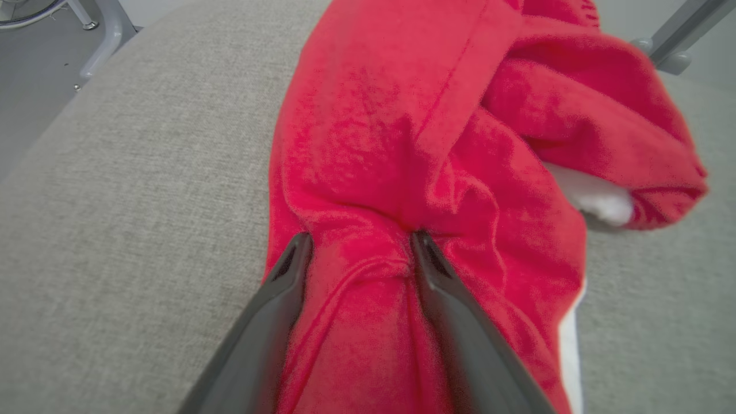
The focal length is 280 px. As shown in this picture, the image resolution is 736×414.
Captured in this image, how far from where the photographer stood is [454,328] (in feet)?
0.233

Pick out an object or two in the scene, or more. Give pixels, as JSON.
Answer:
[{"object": "garment", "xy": [402, 114]}]
